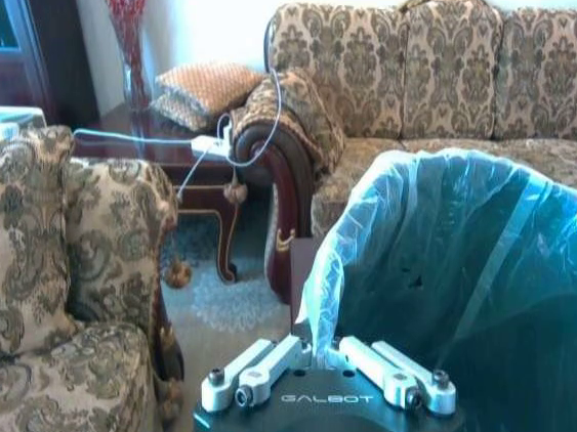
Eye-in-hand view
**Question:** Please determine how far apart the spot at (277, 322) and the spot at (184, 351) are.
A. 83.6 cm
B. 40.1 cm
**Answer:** B. 40.1 cm

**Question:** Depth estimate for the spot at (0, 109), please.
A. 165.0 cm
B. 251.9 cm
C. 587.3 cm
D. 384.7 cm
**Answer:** A. 165.0 cm

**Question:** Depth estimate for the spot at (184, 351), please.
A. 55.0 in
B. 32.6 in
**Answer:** A. 55.0 in

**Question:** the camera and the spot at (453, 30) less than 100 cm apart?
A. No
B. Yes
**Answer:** A. No

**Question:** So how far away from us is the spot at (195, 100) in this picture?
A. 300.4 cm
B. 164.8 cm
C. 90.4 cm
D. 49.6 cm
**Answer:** B. 164.8 cm

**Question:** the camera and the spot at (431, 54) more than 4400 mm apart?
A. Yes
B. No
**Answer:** B. No

